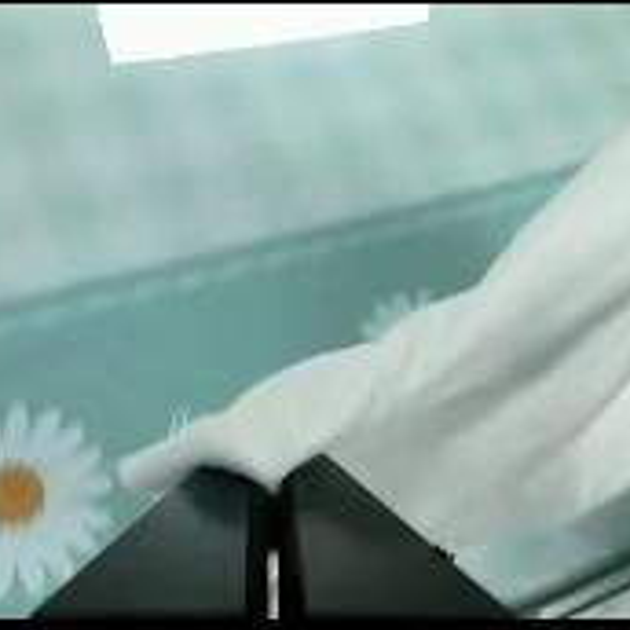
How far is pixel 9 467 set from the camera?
1.721 ft

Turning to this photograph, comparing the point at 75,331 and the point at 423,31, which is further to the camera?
the point at 423,31

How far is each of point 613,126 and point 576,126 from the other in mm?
41

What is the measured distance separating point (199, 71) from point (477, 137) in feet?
0.792

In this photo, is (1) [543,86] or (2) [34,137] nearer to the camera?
(2) [34,137]

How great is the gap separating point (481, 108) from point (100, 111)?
0.327 metres

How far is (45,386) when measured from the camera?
0.552m

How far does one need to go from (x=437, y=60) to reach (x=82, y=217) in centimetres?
35.0

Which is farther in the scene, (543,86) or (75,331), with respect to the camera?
(543,86)

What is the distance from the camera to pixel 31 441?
1.754ft

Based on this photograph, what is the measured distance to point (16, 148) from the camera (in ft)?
2.011

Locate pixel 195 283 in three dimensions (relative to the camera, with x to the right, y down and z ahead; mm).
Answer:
(-84, -22, 617)

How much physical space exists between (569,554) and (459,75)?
1.344ft

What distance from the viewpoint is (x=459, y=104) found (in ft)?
2.501

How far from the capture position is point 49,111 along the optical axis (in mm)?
633

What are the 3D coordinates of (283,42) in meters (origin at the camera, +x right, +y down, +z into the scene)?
(-0.026, -0.224, 0.725)

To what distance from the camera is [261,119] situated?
0.690 m

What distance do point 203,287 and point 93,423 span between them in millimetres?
126

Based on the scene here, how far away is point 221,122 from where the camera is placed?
0.677 metres

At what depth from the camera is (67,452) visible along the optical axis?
54.0cm

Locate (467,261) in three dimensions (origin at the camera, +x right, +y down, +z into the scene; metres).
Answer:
(0.120, -0.042, 0.705)
